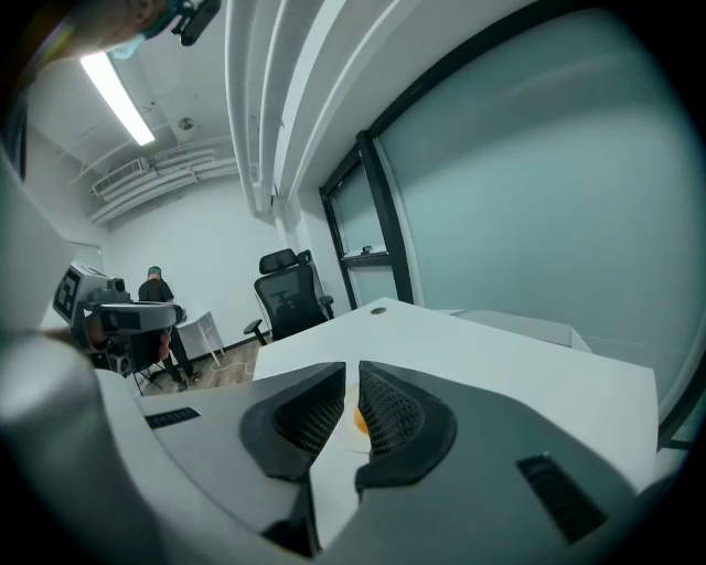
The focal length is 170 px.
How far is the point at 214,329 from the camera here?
219.0cm

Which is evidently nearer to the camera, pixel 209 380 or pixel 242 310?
pixel 209 380

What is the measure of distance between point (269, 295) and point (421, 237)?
4.175ft

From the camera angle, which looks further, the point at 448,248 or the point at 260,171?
the point at 260,171

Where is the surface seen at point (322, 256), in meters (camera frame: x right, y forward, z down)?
(-0.322, 1.878, -0.269)

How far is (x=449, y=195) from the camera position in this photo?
0.720m

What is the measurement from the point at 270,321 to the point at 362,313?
0.990 meters

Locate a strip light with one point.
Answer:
(119, 103)

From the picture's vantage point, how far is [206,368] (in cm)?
183.9

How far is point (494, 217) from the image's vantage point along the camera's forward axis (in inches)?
22.40

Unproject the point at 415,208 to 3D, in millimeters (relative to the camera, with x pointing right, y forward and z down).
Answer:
(395, 935, -441)

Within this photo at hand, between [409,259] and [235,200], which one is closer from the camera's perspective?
[409,259]

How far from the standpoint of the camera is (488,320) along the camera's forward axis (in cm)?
71.6

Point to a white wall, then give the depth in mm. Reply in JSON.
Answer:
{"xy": [211, 259], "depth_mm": 2143}

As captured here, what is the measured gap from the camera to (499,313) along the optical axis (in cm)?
66.9

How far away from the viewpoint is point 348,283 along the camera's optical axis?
79.41 inches

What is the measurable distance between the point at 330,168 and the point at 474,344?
5.481 ft

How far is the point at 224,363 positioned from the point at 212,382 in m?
0.420

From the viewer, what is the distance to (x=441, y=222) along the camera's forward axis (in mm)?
817
